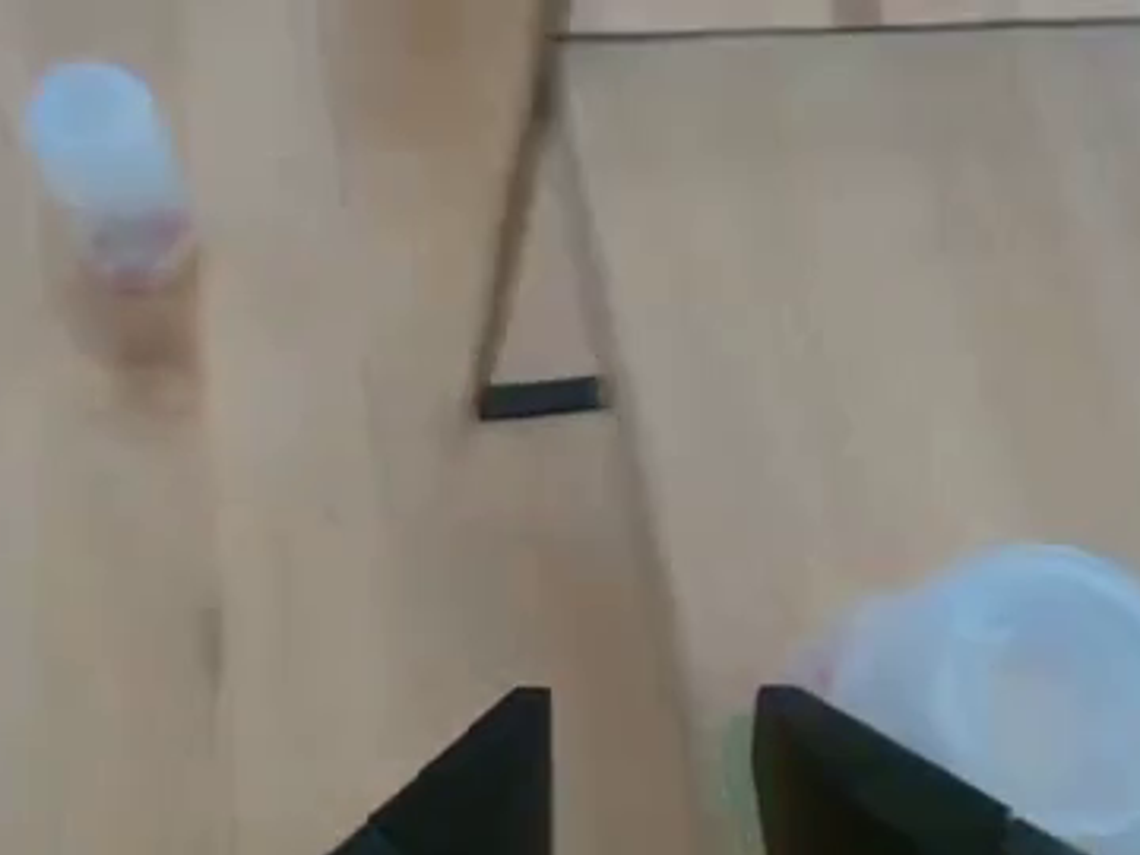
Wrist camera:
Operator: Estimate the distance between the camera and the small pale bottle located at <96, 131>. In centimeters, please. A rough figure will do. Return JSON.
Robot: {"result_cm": 26}
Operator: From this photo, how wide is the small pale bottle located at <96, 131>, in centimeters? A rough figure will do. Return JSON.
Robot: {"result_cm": 3}
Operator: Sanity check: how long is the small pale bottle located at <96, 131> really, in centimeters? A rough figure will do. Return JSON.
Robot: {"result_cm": 6}
